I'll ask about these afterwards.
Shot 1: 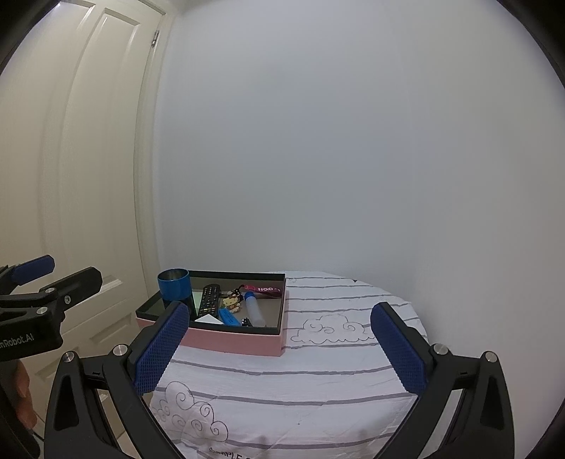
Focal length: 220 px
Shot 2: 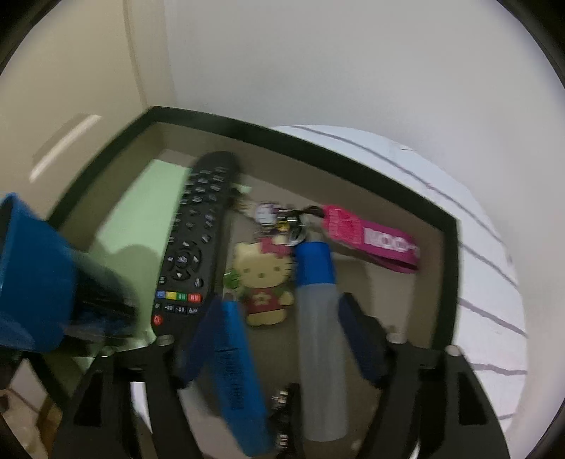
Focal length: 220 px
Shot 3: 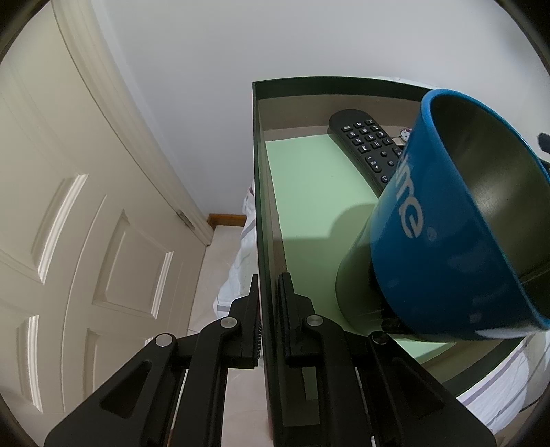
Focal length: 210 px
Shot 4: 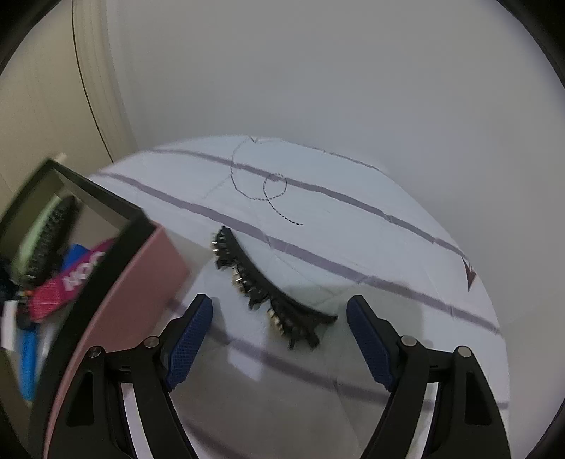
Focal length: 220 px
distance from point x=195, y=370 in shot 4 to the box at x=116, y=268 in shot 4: 68 mm
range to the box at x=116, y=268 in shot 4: 84 mm
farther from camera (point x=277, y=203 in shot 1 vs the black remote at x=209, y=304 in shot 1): Point x=277, y=203 in shot 1
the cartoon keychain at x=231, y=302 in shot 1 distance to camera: 465 mm
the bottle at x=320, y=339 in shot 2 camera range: 104 mm
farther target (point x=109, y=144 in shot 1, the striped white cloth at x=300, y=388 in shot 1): Point x=109, y=144 in shot 1
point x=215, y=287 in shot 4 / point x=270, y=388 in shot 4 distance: 69 mm
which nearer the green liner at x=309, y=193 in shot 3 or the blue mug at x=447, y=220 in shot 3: The blue mug
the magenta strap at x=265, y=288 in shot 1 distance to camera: 523 mm
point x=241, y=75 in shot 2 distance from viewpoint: 350 mm
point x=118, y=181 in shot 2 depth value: 152 mm
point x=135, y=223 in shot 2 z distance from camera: 154 mm
